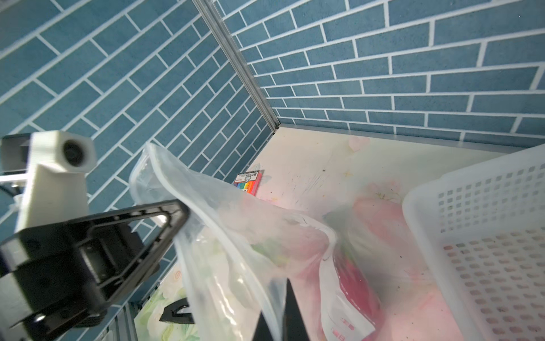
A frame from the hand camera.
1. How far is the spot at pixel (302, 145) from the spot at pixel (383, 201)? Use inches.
About 11.2 inches, straight-line.
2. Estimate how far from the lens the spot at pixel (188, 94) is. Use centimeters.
Somewhere near 54.5 centimeters.
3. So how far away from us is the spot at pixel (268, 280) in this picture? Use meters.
That's 0.087 meters.
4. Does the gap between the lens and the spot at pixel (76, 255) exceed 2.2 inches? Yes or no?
yes
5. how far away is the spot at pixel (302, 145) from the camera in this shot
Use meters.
Looks like 0.598 meters.
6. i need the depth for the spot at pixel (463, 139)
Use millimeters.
Roughly 393 millimeters from the viewpoint.
